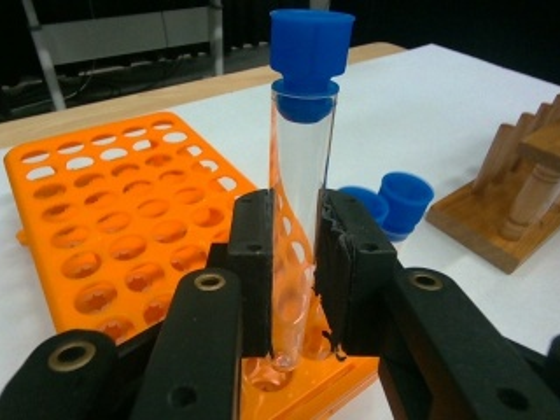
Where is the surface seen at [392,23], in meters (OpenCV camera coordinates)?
(0.378, -0.627, 1.296)

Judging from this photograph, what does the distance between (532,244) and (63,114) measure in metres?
0.47

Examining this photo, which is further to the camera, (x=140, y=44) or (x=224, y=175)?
(x=140, y=44)

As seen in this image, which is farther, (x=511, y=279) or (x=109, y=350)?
(x=511, y=279)

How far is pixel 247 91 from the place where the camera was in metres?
0.46

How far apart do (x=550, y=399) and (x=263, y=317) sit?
0.05 meters

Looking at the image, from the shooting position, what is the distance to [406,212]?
119 mm

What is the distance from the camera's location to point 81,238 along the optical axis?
190 millimetres

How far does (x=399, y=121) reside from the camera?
1.397 feet

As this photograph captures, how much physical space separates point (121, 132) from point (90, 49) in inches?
60.04

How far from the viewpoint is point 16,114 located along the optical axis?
1.62m

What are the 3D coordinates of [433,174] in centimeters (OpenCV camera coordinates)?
(13.7, -3.2, 34.9)

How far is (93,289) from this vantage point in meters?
0.17

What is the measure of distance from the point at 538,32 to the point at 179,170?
41.72 inches

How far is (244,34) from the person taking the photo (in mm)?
2379

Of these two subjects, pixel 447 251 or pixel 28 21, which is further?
pixel 28 21

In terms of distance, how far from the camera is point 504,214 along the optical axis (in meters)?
0.29
